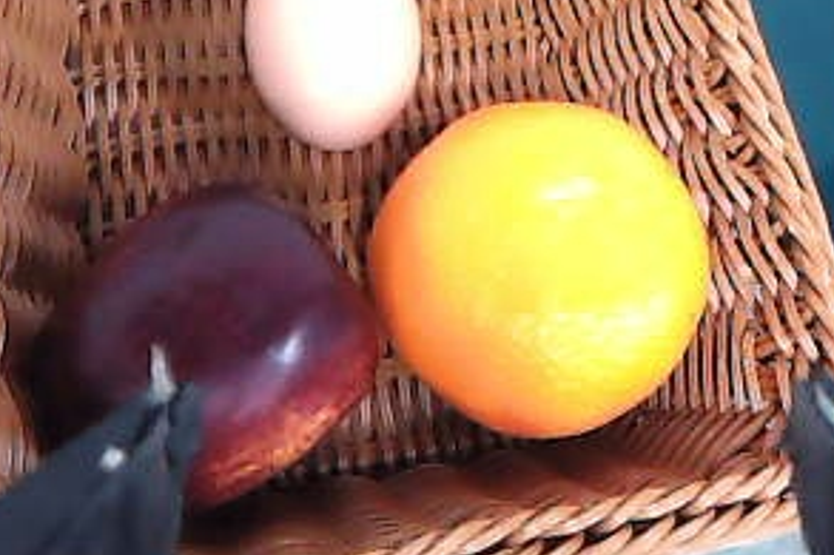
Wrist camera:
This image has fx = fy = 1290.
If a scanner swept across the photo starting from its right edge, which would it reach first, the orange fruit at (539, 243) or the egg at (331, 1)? the orange fruit
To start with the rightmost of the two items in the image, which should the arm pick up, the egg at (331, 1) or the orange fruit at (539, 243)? the orange fruit
